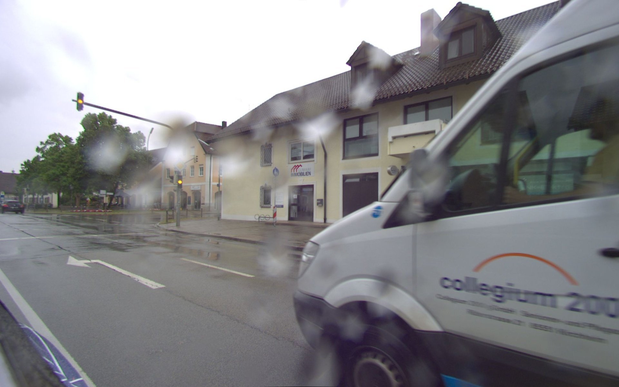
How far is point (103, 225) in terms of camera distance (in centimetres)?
1981

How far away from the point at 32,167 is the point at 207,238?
75718mm

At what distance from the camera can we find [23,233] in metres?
14.3

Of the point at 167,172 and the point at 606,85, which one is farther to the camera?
the point at 167,172

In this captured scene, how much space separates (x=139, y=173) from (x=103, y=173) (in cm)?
548

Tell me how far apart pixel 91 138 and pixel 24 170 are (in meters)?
40.4

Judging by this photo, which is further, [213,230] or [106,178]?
[106,178]

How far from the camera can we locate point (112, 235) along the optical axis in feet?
46.4

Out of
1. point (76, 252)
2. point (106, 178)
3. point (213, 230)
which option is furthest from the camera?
point (106, 178)

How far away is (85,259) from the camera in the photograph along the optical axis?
7875 mm

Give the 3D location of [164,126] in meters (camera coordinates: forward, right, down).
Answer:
(19.38, -8.46, -3.85)

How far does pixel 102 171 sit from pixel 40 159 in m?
34.2

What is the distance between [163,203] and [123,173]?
9.03 m

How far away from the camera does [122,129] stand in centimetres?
4733

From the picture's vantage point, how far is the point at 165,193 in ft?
171

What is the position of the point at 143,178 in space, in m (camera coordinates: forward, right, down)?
(48.92, -24.56, -2.00)

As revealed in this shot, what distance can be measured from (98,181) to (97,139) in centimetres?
612

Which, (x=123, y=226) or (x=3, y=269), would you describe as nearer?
(x=3, y=269)

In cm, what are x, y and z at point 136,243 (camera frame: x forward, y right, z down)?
(1126, -590, 175)

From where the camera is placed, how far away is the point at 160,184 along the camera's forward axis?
56.0 metres

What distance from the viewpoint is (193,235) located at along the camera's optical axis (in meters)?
15.0

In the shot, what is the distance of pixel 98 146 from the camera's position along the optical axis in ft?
145

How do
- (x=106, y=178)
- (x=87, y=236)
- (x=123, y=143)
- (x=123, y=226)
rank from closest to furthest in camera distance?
(x=87, y=236)
(x=123, y=226)
(x=106, y=178)
(x=123, y=143)
